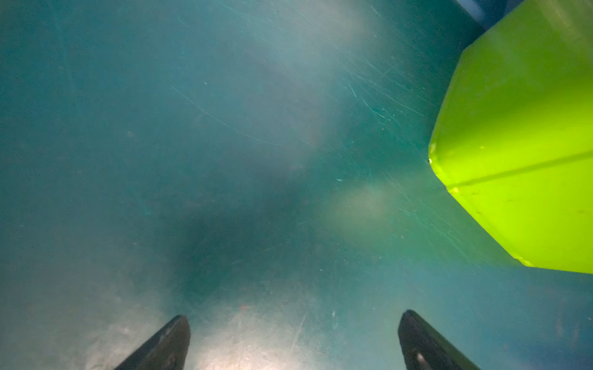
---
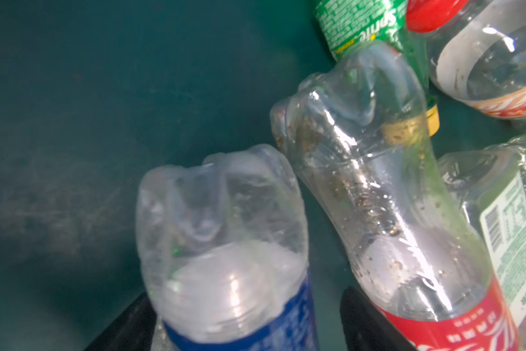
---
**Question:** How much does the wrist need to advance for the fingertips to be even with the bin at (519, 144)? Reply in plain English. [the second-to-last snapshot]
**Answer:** It's 0.100 m.

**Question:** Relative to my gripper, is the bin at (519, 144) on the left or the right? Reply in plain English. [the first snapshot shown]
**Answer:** Hmm, right.

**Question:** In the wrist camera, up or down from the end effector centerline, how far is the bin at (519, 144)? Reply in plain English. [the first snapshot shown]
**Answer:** Around 0.048 m up, I think.

